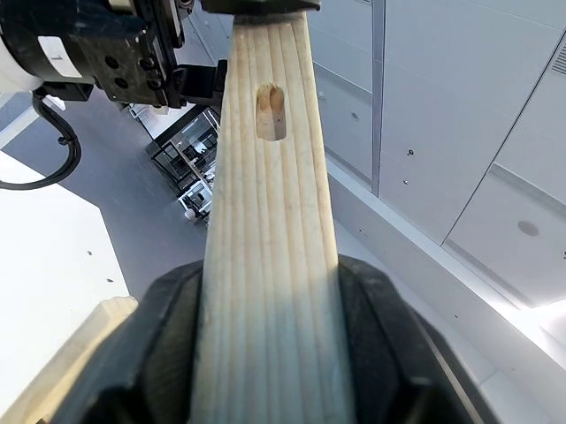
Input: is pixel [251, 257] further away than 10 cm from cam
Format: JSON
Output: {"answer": false}
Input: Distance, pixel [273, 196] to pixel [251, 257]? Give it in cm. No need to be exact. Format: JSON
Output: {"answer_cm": 2}
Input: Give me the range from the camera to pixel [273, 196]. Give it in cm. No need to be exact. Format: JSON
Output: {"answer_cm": 9}
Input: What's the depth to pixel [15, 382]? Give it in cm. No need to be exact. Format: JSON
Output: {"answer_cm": 31}
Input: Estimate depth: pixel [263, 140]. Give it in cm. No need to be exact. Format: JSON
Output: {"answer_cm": 10}
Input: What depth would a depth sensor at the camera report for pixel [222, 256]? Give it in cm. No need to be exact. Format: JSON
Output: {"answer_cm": 9}
